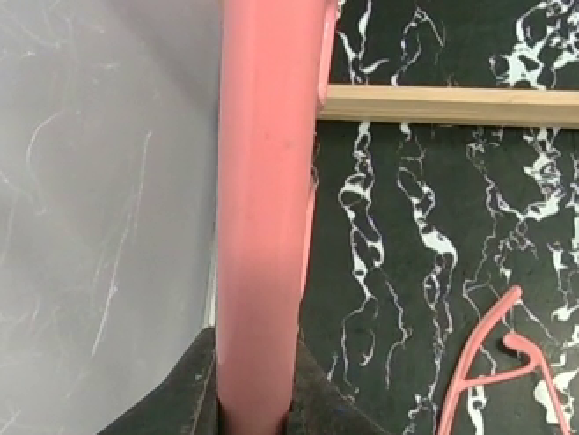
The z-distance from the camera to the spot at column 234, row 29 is 84 mm.
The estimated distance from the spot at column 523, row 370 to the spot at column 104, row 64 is 354 mm.
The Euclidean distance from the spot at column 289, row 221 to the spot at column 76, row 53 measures 338 mm.
